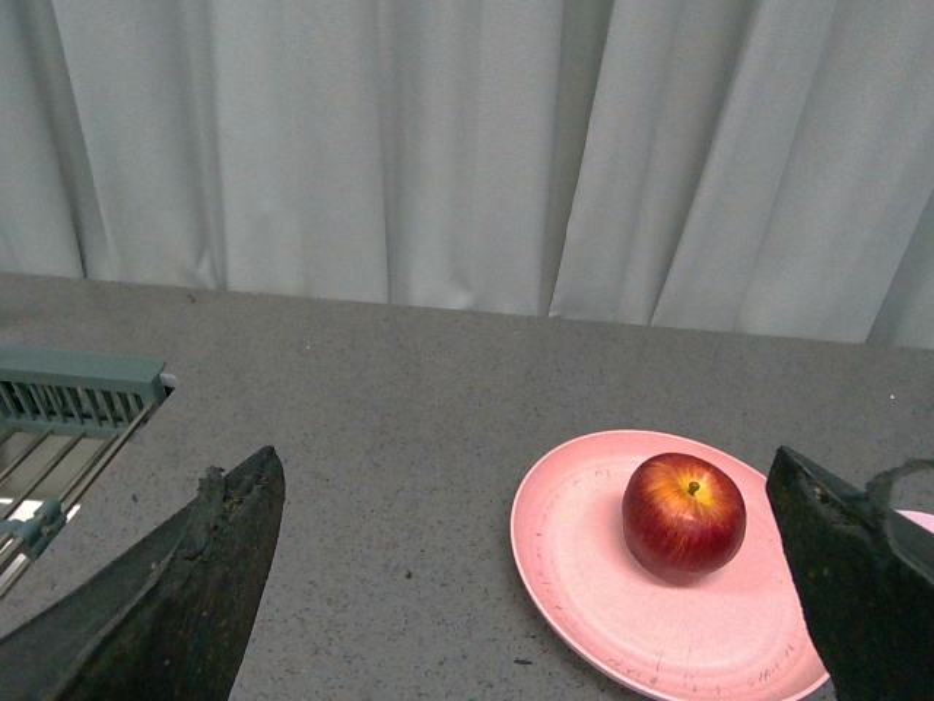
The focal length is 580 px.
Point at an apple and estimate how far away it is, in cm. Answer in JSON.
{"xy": [685, 514], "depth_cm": 37.2}
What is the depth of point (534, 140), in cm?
61.3
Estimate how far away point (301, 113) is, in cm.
62.3
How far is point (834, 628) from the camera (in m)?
0.083
